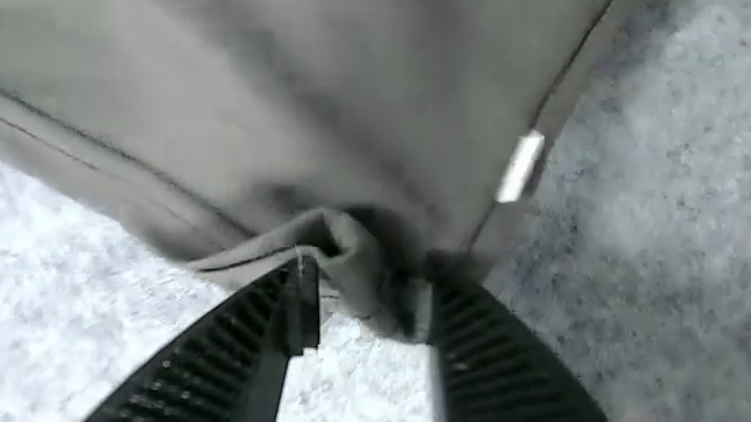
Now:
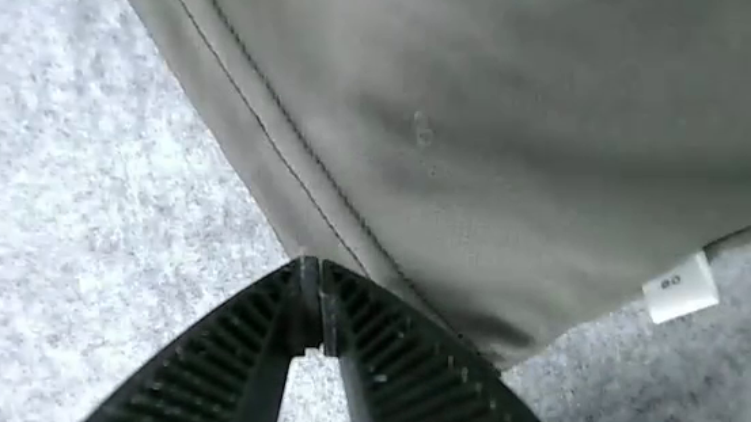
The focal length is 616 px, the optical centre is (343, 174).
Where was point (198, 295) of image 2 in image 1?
[120, 325]
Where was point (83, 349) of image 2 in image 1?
[57, 407]
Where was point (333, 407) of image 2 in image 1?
hidden
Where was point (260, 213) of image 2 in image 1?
[131, 236]
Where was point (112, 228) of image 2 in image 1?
[31, 298]
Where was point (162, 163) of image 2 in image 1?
[41, 228]
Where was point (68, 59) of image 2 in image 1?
out of view
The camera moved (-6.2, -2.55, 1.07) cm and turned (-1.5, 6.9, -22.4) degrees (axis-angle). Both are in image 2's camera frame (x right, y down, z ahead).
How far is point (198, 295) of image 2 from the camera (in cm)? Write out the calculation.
In image 1: (120, 325)
Lens distortion: small
Corrected for the turn = (120, 325) rotated by (1.5, -6.9, 22.4) degrees = (-6, 201)
Disparity in x = -6 − 198 = -204 px
Pixels from centre = -6 − 343 = -349 px
Depth = (focal length × move right − pixels from centre × move ahead) / disparity = (616 × (-6.2) − (-349) × 1.07) / (-204) = (-3819.2 − (-373.43)) / (-204) = -3445.77 / (-204) = 16.9 cm
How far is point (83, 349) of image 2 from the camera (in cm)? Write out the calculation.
In image 1: (57, 407)
Lens distortion: small
Corrected for the turn = (57, 407) rotated by (1.5, -6.9, 22.4) degrees = (-106, 256)
Disparity in x = -106 − 83 = -189 px
Pixels from centre = -106 − 343 = -449 px
Depth = (focal length × move right − pixels from centre × move ahead) / disparity = (616 × (-6.2) − (-449) × 1.07) / (-189) = (-3819.2 − (-480.43)) / (-189) = -3338.77 / (-189) = 17.7 cm
